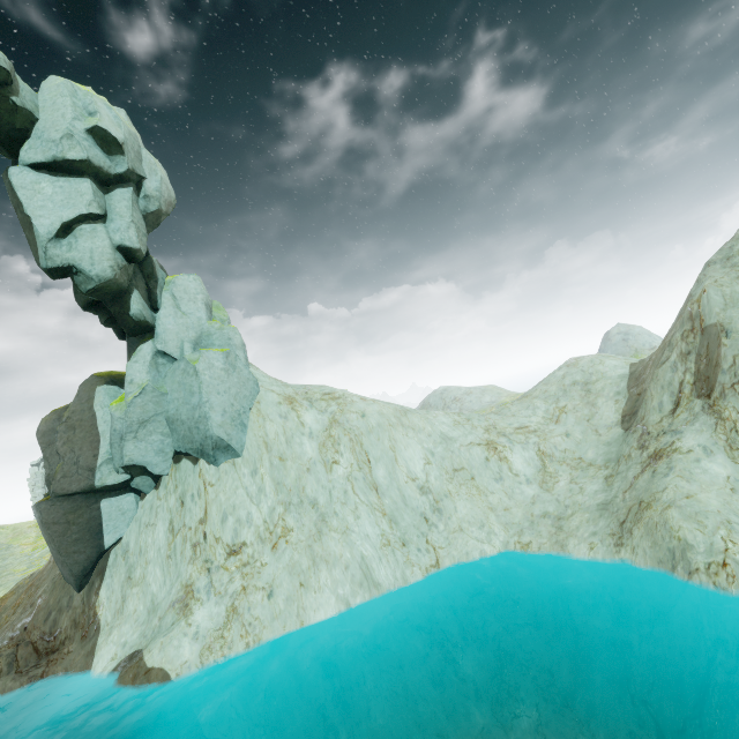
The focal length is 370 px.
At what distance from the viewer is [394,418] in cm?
2270

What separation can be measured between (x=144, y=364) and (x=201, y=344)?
3.23m

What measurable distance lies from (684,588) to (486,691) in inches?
319

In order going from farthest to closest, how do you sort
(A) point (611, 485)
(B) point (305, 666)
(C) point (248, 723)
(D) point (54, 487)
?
1. (D) point (54, 487)
2. (A) point (611, 485)
3. (B) point (305, 666)
4. (C) point (248, 723)

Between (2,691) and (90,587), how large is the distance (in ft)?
15.6

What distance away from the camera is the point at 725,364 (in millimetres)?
14836

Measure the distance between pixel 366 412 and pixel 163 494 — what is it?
1219 cm

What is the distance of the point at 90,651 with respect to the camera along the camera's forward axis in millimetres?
17969

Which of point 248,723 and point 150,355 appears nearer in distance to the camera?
point 248,723

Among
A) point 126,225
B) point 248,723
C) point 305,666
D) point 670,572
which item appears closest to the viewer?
point 670,572

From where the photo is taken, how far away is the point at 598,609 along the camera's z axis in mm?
13812

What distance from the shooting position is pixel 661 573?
506 inches

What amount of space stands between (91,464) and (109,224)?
494 inches

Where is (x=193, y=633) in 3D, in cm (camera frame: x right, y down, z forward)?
(-754, 1130, 1583)

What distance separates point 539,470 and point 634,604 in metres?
7.44

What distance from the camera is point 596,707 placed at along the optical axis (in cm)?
1245

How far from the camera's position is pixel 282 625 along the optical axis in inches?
624

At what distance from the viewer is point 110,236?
18.0 metres

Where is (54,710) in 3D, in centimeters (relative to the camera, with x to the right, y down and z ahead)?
(-1381, 1498, 1622)

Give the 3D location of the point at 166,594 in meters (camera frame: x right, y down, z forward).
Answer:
(-9.91, 10.98, 18.06)

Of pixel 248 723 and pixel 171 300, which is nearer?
pixel 248 723

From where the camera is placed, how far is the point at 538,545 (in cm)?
1664

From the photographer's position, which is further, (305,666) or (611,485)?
(611,485)
